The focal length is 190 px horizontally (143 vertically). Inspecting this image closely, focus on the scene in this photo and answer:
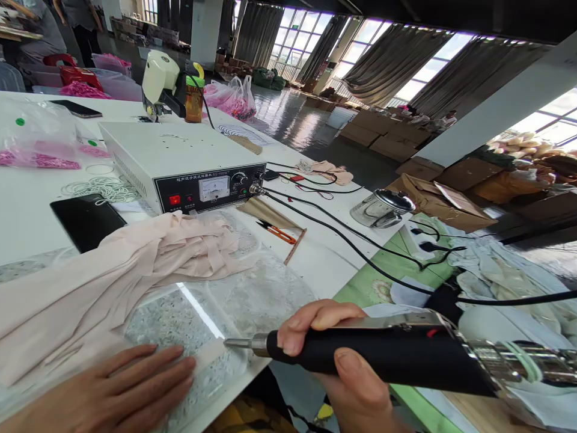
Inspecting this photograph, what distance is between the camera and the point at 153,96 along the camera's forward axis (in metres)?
0.522

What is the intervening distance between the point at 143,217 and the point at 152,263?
0.515ft

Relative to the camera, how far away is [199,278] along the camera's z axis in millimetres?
251

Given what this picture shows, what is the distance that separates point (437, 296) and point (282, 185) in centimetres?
54.5

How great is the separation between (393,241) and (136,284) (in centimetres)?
75.8

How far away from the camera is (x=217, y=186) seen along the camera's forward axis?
34.6 centimetres

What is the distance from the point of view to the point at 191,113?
0.708 m

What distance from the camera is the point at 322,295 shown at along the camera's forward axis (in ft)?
1.143

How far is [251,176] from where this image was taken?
418 millimetres

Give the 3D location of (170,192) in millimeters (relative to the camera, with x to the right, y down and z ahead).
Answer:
(-194, -52, 276)

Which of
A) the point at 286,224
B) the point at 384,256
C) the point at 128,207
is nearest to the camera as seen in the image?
the point at 128,207

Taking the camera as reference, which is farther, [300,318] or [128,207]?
[128,207]

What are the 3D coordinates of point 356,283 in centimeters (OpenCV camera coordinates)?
(15.2, 21.1, 50.1)

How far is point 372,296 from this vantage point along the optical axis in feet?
1.635

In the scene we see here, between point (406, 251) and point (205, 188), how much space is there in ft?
2.260

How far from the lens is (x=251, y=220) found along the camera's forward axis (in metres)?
0.416

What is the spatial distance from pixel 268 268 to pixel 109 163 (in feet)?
1.626

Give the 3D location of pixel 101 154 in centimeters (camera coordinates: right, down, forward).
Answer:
(-46.5, -21.0, 37.8)

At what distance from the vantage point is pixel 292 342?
15.8 centimetres

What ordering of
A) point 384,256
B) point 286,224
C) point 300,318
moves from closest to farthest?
point 300,318 < point 286,224 < point 384,256

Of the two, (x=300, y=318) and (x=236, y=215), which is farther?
(x=236, y=215)

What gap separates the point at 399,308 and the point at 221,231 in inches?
17.93

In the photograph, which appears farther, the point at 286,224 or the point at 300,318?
the point at 286,224
